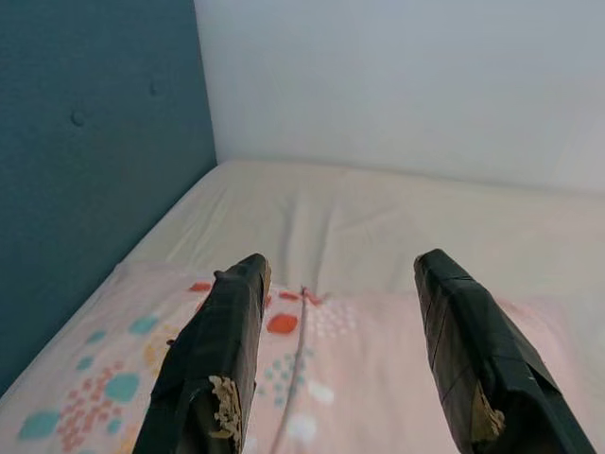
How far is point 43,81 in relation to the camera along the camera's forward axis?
53.8cm

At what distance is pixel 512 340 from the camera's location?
68mm

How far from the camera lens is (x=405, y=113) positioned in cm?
90.7

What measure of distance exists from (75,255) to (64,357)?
0.964 ft

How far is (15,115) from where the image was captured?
506 mm

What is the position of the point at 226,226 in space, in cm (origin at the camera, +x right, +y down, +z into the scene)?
(-17.1, 0.8, 83.9)

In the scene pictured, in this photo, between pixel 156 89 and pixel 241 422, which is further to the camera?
pixel 156 89

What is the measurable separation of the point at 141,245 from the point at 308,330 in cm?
54.5

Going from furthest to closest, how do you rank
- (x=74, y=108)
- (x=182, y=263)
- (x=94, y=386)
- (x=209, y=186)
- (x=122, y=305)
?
(x=209, y=186) > (x=182, y=263) > (x=74, y=108) > (x=122, y=305) > (x=94, y=386)

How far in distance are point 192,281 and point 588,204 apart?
2.822ft

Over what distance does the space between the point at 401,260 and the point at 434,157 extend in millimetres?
360

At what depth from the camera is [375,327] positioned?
0.401 meters

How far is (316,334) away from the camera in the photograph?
38.7 centimetres

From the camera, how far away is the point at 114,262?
740 mm

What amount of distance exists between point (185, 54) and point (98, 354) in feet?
2.302

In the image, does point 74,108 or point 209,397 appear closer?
point 209,397

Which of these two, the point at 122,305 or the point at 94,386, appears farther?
the point at 122,305

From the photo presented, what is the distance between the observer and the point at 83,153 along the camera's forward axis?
622 millimetres

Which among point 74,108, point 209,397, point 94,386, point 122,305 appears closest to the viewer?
point 209,397

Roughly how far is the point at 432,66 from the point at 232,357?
2.964 feet

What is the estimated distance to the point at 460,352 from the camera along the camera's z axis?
0.235 ft

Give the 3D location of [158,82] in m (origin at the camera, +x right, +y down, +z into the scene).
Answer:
(-0.301, -0.286, 0.784)

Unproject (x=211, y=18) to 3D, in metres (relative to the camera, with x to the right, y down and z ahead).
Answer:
(-0.217, -0.470, 0.882)
